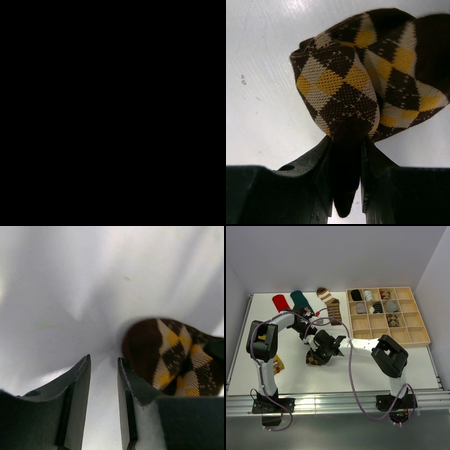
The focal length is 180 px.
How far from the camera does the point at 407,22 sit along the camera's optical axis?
11.6 centimetres

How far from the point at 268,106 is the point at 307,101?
0.074 meters

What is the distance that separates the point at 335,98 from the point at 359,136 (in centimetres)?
2.8

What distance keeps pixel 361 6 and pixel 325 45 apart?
0.160 feet

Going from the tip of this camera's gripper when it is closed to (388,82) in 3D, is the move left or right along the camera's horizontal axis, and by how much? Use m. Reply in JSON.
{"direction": "right", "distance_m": 0.025}

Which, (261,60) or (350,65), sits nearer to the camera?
(350,65)

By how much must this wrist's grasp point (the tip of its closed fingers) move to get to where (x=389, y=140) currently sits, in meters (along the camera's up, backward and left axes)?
(-0.008, -0.011, -0.037)

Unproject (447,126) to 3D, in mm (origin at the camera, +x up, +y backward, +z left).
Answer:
(-12, -144, -91)

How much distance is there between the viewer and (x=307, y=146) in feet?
0.599

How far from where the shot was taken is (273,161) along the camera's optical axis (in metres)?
0.199

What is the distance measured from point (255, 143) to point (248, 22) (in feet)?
0.376

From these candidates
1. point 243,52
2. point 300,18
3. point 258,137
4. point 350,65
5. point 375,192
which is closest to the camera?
point 375,192

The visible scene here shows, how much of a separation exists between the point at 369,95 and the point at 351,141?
0.030 m

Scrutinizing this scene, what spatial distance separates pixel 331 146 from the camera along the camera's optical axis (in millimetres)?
107

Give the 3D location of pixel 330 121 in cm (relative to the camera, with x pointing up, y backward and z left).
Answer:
(-0.6, -11.6, 0.5)

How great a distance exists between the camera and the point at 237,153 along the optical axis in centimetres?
20.7

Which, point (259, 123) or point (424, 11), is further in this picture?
point (259, 123)

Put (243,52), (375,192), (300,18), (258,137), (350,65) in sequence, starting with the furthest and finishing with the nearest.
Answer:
(258,137), (243,52), (300,18), (350,65), (375,192)

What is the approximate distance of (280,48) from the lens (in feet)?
0.525

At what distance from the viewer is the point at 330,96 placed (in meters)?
0.114

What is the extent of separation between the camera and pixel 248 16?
15.9 centimetres

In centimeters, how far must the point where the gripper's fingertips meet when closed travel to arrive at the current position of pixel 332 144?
4.1

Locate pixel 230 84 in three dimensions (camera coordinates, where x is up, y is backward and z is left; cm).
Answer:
(2.6, -18.3, 10.2)

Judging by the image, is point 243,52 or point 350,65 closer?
point 350,65

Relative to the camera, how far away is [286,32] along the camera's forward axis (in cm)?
15.5

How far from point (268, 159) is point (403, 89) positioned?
0.155m

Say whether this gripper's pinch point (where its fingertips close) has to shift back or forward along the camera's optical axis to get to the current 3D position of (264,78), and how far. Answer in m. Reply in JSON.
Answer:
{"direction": "forward", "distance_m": 0.023}
